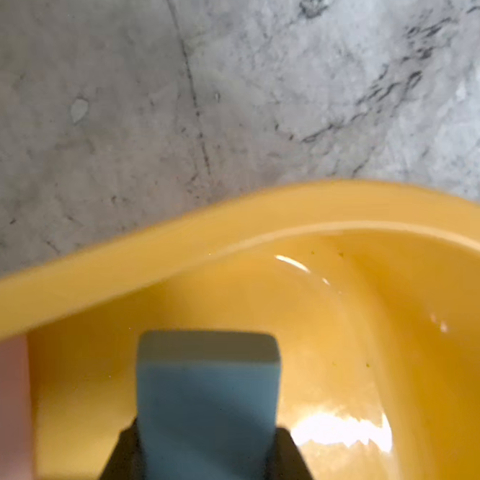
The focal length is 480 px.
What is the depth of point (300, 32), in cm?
11.5
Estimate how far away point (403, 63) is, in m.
0.12
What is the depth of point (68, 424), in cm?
11.4
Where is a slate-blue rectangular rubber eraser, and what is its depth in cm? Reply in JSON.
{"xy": [207, 373], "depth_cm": 7.9}
